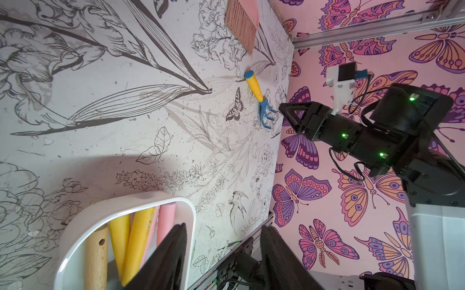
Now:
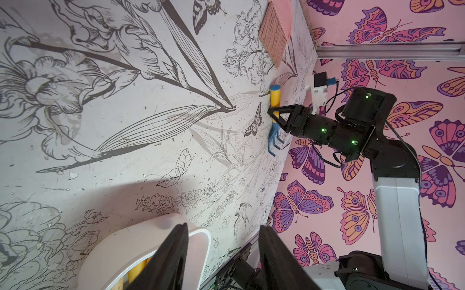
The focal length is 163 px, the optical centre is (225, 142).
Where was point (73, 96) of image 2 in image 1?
[42, 66]
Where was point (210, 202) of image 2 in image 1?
[198, 186]
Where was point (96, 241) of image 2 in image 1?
[77, 212]
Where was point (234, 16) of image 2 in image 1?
[196, 4]
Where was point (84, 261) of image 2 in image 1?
[65, 231]
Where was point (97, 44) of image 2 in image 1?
[62, 21]
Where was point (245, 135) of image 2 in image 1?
[226, 119]
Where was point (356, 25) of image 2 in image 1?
[322, 11]
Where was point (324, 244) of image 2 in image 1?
[328, 230]
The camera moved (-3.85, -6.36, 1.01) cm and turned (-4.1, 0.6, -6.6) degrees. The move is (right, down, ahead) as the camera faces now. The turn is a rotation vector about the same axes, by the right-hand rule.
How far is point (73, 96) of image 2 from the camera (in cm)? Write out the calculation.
Same point in image 1: (42, 66)
Lens distortion: small
Corrected for the turn = (42, 66) rotated by (4.1, -0.6, 6.6) degrees = (41, 28)
Disparity in y = 28 - 96 = -68 px
Pixels from centre = 28 - 142 = -114 px
Depth = (focal length × move down - pixels from centre × move ahead) / disparity = (163 × (-6.36) - (-114) × 1.01) / (-68) = (-1036.68 - (-115.14)) / (-68) = -921.54 / (-68) = 13.6 cm
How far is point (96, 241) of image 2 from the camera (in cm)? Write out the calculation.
Same point in image 1: (77, 212)
Lens distortion: small, but non-square pixels can throw off triangulation
Estimated depth ≈ 18.9 cm
